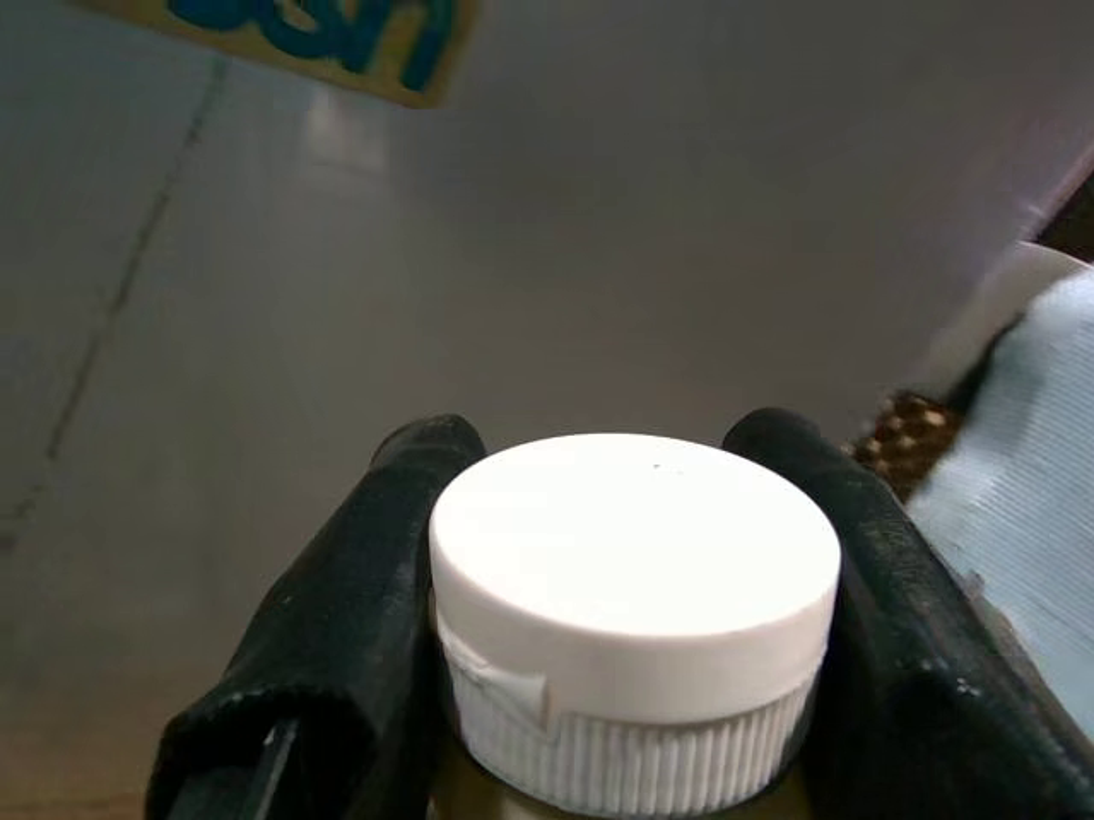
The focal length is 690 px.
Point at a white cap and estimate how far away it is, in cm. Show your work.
Pixel: (636, 585)
Edge pixels: (438, 625), (828, 625)
Size in pixels = 828 - 438 = 390 px
True size ~ 3.3 cm
Depth = focal length * true size / size in pixels = 690 * 3.3 / 390 = 5.8 cm
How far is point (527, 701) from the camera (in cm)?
5.6
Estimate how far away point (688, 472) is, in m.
0.073
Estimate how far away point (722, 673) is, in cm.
5.3
